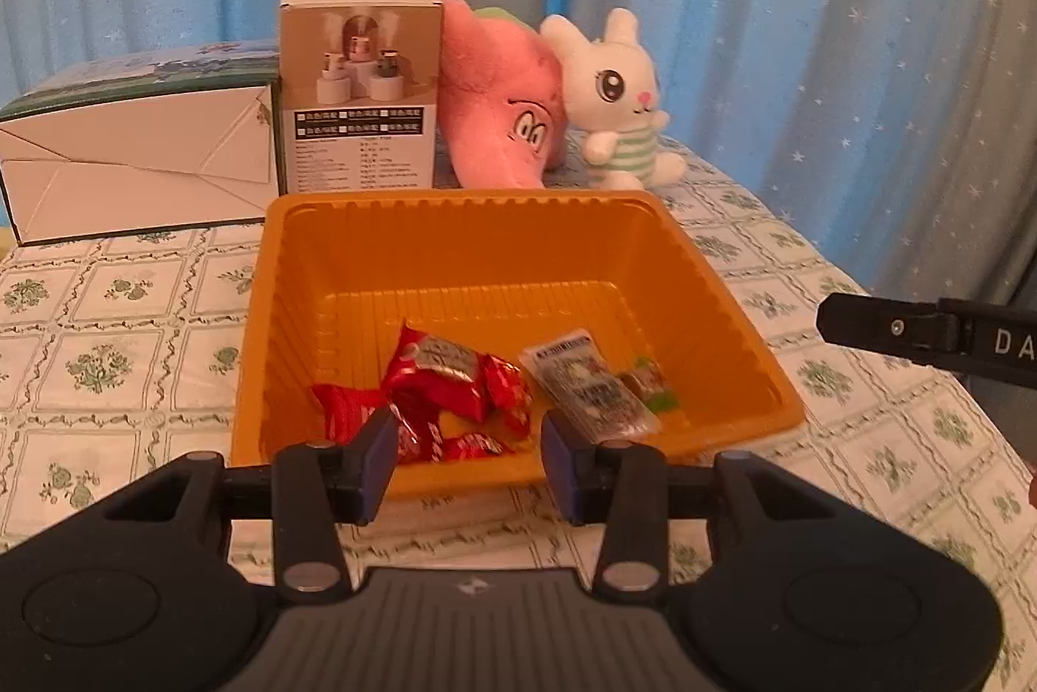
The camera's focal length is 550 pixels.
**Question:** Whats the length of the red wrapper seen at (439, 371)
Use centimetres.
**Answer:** 5.5

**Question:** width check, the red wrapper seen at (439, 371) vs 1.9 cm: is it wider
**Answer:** Yes

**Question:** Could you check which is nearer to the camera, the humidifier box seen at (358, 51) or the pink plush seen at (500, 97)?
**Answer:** humidifier box

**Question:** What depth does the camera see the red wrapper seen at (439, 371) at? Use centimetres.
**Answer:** 28.6

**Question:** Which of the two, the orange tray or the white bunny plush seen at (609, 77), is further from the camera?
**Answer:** white bunny plush

